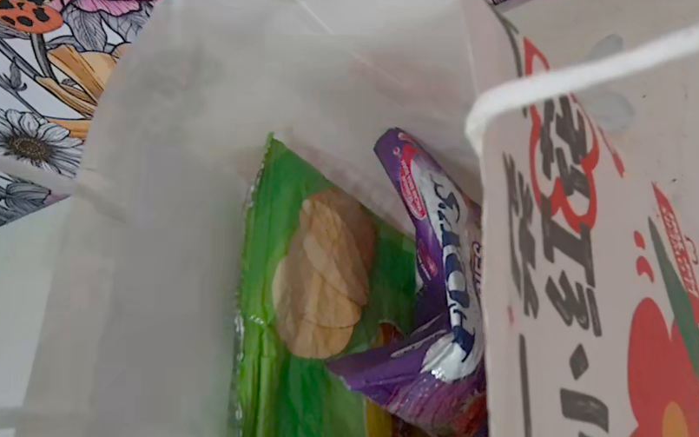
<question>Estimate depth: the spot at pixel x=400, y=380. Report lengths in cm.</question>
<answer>about 21.9 centimeters</answer>
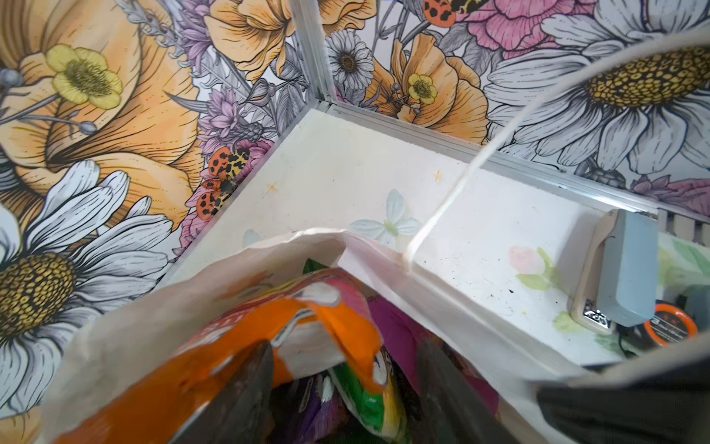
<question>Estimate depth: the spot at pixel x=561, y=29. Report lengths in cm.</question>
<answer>about 31.3 centimeters</answer>
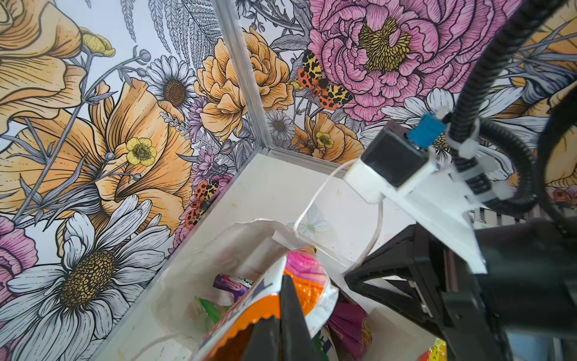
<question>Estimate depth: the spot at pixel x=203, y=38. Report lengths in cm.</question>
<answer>about 48.8 centimeters</answer>
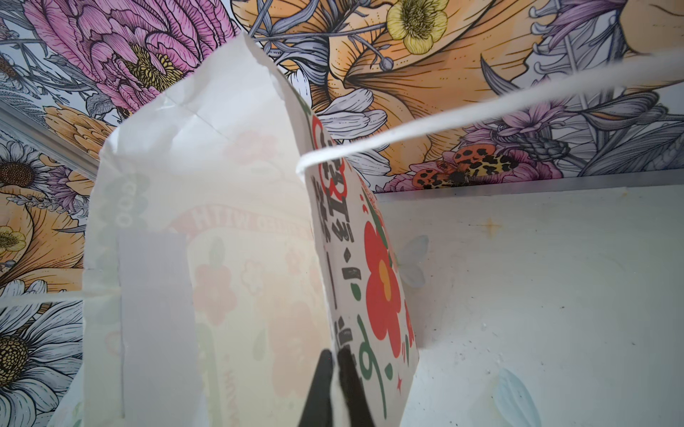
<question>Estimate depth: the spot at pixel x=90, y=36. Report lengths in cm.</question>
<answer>about 34.0 centimeters</answer>
